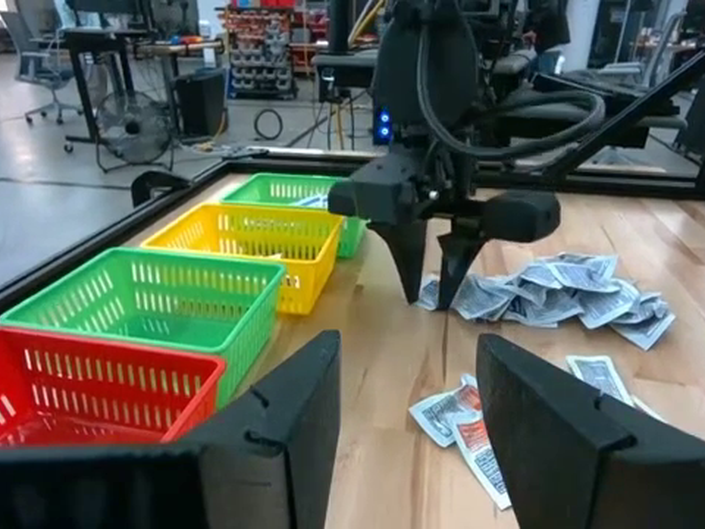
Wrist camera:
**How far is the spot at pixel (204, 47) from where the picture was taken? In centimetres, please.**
405.3 cm

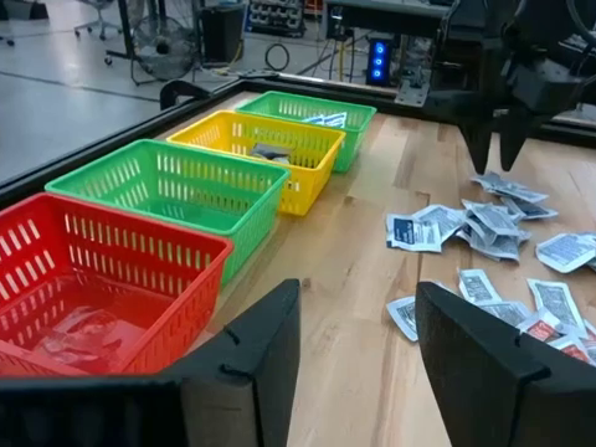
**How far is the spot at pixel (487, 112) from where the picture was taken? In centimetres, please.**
44.1 cm

